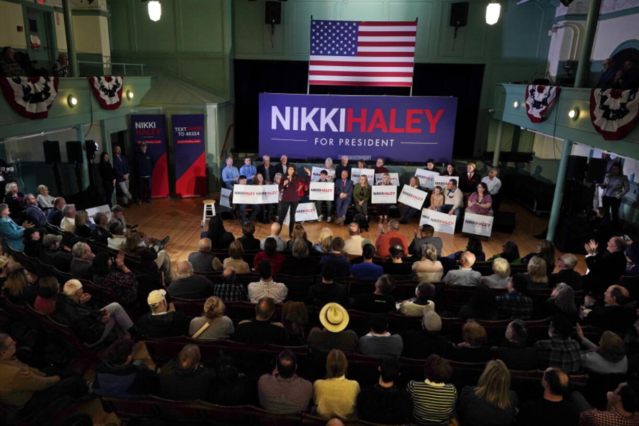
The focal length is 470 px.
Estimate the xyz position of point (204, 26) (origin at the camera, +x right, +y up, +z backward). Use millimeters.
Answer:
(-3216, 5221, -13078)

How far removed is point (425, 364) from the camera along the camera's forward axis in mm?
3574

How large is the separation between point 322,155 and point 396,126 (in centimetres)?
196

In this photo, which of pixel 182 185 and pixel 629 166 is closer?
pixel 629 166

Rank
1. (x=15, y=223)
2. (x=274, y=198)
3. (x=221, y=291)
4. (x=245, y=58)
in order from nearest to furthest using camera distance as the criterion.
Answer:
(x=221, y=291) → (x=15, y=223) → (x=274, y=198) → (x=245, y=58)

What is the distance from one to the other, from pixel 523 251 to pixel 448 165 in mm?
2722

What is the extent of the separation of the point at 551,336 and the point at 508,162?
33.9 feet

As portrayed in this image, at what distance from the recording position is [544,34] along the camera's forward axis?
13.0 metres

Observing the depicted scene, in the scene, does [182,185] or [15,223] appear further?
[182,185]

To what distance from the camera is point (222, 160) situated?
42.7ft

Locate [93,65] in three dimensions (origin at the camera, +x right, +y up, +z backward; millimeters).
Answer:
(-6084, 3958, -12586)

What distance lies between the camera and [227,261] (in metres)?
5.70

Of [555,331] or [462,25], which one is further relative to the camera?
[462,25]

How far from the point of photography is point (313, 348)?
411 cm

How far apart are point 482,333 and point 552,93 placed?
6.72 metres

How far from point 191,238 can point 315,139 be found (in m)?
4.06

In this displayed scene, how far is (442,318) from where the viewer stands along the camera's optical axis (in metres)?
4.66

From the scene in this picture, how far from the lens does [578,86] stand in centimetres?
841

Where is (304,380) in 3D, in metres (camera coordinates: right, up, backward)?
(-0.11, -1.26, -3.53)

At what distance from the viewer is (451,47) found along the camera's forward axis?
1337cm

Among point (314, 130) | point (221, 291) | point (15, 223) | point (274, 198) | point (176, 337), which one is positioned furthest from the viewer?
point (314, 130)

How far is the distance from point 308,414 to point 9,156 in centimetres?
1051

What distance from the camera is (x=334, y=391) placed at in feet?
11.2
